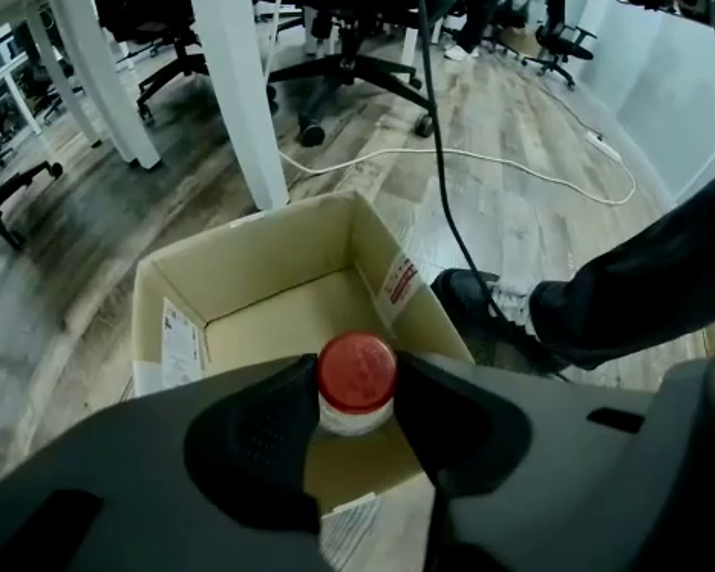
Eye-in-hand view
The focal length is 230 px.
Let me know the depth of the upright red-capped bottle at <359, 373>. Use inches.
3.9 inches.
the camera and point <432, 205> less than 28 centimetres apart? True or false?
False.
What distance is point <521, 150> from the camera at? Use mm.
617 millimetres.
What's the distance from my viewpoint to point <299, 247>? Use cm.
30.2 centimetres.
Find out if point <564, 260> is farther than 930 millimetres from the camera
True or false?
False.
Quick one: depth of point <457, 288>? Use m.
0.347 metres.
